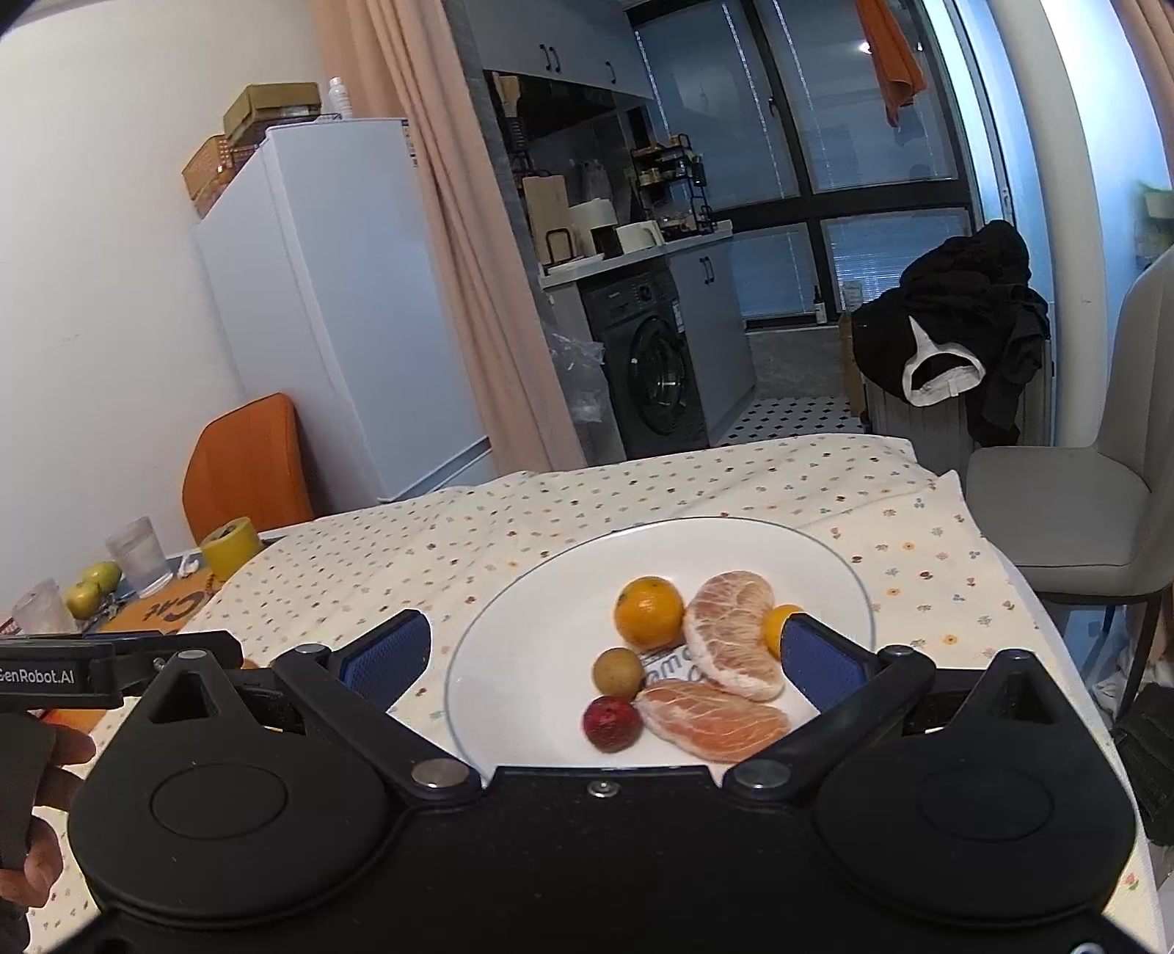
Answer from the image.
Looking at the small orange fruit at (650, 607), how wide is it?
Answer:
about 0.036 metres
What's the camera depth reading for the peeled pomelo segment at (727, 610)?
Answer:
about 0.270 metres
